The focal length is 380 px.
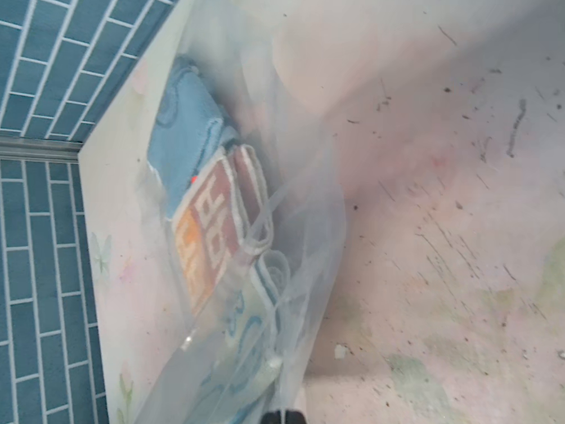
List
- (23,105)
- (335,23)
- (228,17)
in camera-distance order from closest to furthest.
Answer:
(335,23) < (228,17) < (23,105)

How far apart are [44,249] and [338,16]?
0.695m

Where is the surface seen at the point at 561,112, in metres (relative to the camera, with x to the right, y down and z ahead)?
(0.142, -0.047, 0.196)

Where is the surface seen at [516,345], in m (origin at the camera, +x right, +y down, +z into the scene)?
(0.128, 0.068, 0.212)

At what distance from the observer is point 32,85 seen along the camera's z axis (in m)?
0.604

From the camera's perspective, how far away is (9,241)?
0.691 m

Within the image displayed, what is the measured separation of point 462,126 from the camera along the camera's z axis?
0.230 metres

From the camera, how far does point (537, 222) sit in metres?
0.204

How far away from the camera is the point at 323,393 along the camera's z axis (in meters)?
0.310

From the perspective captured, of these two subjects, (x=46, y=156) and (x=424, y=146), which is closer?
(x=424, y=146)

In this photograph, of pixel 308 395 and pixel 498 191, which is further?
pixel 308 395

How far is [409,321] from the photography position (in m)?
0.256

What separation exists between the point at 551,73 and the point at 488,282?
0.357 feet

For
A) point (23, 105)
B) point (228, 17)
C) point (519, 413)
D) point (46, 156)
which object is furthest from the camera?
point (46, 156)

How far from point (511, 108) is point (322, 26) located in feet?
0.518

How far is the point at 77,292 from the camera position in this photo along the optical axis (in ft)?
2.427

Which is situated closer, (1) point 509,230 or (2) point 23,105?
(1) point 509,230

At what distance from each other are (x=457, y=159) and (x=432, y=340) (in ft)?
0.354

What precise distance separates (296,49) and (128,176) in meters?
0.369

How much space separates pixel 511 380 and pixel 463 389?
29 mm

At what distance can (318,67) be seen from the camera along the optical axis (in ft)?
1.014

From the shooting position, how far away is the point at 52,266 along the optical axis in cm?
72.5

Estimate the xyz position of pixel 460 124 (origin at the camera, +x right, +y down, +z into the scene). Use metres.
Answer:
(0.107, -0.049, 0.232)
